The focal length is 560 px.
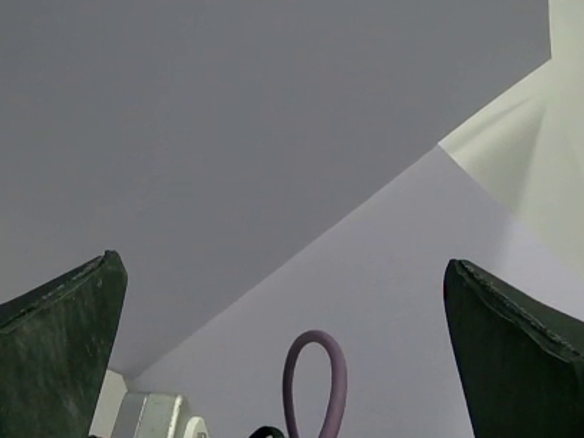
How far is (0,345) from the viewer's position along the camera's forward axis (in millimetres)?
93

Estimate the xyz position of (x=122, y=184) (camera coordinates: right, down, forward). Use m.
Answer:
(-0.276, -0.057, 0.923)

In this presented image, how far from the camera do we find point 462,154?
133.6cm

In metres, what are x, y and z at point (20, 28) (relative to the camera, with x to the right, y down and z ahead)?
(-0.337, -0.237, 0.694)

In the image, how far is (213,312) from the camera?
1.264m

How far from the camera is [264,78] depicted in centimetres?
91.7

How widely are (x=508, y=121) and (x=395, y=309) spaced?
0.566m

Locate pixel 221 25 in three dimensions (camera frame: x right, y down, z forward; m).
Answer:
(-0.103, -0.285, 0.818)

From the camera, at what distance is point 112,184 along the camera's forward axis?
91.4 cm

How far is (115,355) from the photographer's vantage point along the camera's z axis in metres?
1.197

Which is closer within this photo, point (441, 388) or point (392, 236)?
point (441, 388)

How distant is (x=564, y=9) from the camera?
1.458 meters

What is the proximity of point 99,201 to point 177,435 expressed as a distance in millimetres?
770

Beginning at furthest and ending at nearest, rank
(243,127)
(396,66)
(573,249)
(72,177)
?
1. (573,249)
2. (396,66)
3. (243,127)
4. (72,177)

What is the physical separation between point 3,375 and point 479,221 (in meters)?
1.148

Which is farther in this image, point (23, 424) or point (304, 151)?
point (304, 151)

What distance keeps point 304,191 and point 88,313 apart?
1.025m

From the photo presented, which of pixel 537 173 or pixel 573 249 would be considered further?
pixel 537 173

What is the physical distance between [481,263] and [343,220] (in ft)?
1.055

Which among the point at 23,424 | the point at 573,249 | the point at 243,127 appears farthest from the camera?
the point at 573,249

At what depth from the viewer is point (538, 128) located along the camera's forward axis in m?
1.303

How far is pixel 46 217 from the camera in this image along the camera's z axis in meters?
0.895

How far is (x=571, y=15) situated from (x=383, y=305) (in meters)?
0.952
